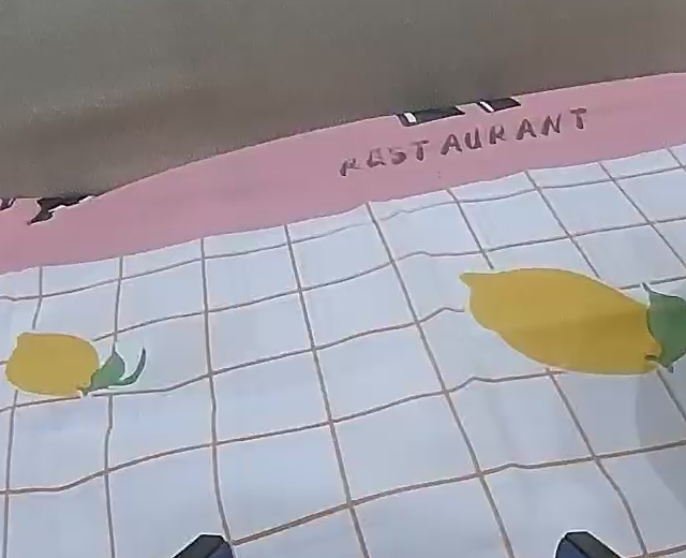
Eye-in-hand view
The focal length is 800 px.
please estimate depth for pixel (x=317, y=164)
506 mm.
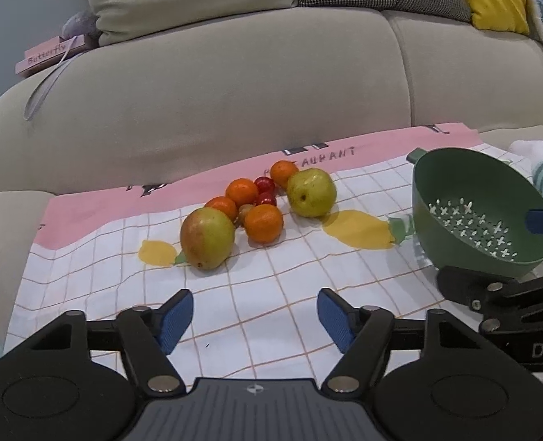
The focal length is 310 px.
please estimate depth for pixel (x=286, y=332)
267 mm.
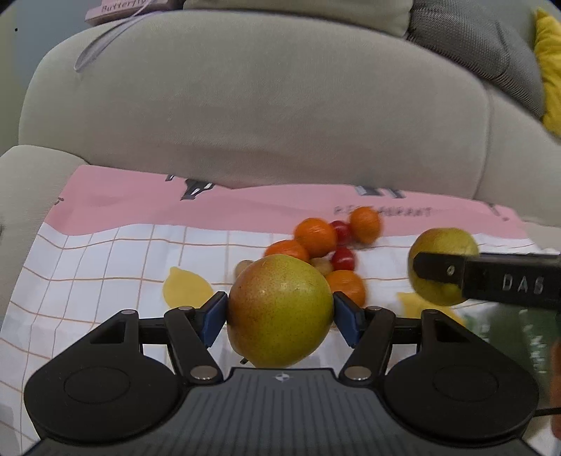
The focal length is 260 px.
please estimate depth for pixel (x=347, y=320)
113 mm.
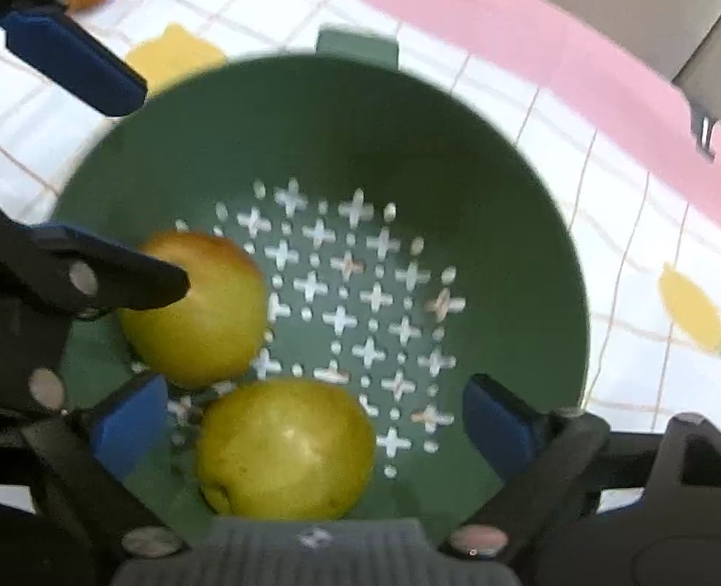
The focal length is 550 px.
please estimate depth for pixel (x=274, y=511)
177 mm.
